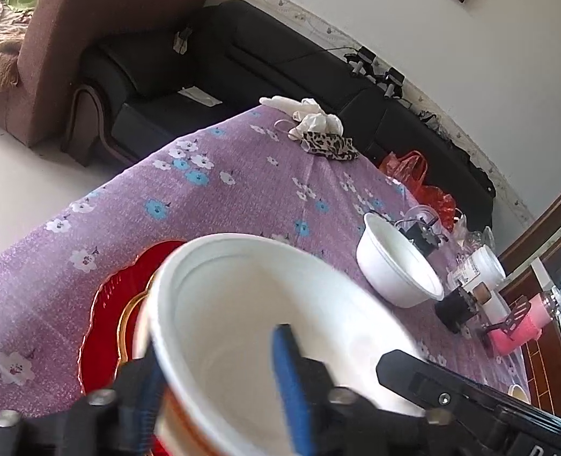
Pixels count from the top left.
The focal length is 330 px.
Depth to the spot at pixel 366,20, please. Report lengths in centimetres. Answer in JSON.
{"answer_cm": 142.7}

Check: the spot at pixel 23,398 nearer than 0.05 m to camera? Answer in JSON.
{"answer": false}

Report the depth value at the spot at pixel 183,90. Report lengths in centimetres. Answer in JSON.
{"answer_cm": 133.5}

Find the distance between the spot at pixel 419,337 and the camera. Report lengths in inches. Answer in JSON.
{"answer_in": 16.1}

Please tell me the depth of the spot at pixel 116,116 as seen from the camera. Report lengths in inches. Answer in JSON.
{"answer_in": 42.6}

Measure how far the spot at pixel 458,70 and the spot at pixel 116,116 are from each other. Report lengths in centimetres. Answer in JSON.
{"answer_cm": 166.9}

